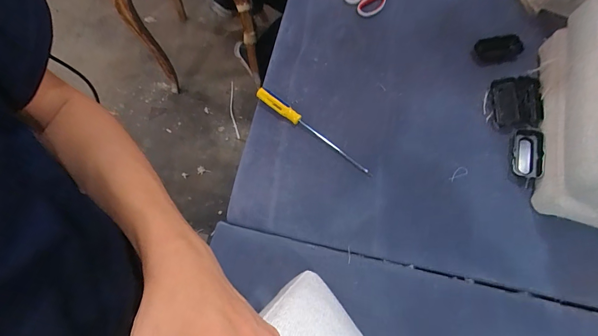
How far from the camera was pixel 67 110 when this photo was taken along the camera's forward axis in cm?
30.6

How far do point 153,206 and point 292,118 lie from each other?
1.653ft

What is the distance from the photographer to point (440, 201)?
26.95 inches

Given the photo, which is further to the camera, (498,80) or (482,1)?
(482,1)

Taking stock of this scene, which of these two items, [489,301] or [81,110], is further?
[489,301]

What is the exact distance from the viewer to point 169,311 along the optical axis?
0.659 ft

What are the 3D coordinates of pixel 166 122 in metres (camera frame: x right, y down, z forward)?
(-0.714, -0.246, 1.703)

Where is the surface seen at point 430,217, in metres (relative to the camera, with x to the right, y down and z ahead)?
(0.282, 0.106, 0.676)

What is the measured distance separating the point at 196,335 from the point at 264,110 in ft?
1.942

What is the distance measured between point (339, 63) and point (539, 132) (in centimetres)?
48.5

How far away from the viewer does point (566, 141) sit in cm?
63.7

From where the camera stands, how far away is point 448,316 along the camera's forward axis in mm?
622

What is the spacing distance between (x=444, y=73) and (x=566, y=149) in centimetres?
31.1

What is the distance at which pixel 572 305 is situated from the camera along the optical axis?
2.054 feet

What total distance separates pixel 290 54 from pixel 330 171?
348 millimetres

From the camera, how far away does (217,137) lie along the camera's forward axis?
162.5cm

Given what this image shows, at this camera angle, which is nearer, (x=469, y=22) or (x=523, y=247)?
(x=523, y=247)

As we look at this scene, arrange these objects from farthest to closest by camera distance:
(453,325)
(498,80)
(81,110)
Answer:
(498,80) → (453,325) → (81,110)

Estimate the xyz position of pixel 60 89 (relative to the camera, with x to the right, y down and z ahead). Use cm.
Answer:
(-23.6, -7.7, 31.2)

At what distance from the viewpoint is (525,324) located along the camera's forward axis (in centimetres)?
61.5

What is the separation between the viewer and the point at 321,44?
2.623 ft

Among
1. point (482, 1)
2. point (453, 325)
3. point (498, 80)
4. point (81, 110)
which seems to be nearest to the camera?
point (81, 110)

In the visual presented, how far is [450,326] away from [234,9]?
3.913ft
